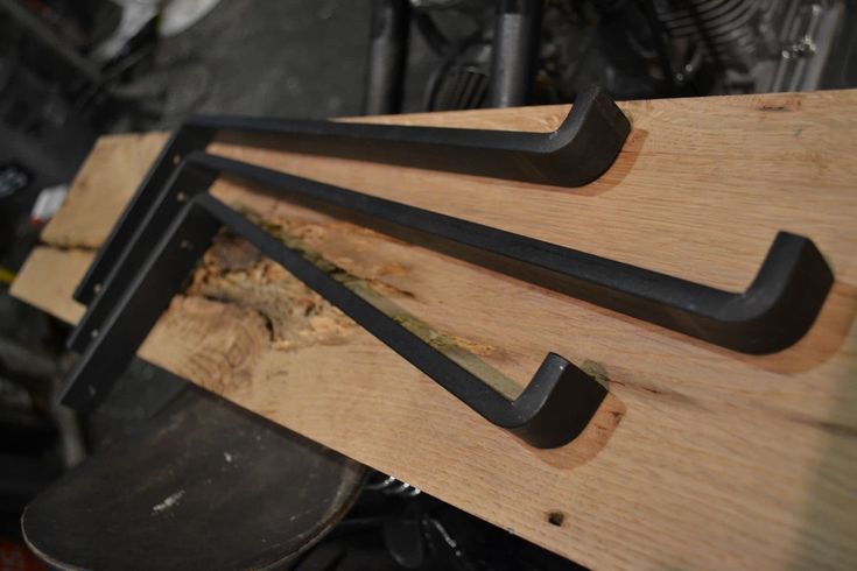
How far back from the lens is the surface at 856,242? Answer in a sentence. Answer: From the viewpoint of this photo, the surface at 856,242 is 12.9 in away.
Is the black metal bracket at 518,258 less than 20 in from the camera? Reply YES or NO. Answer: YES
Is it the surface at 494,145 or the surface at 794,393 that's closer to the camera? Answer in a sentence. Answer: Depth-wise, of the surface at 494,145 and the surface at 794,393, the nearer is the surface at 794,393.
How far off is the surface at 760,303 from whoever took this picture? Answer in a sentence. Answer: The surface at 760,303 lies at roughly 12.2 in from the camera.
Estimate the camera's range to the bracket curved hook end at 556,404. Answer in a sentence. Answer: The bracket curved hook end at 556,404 appears at a camera distance of 13.8 in.
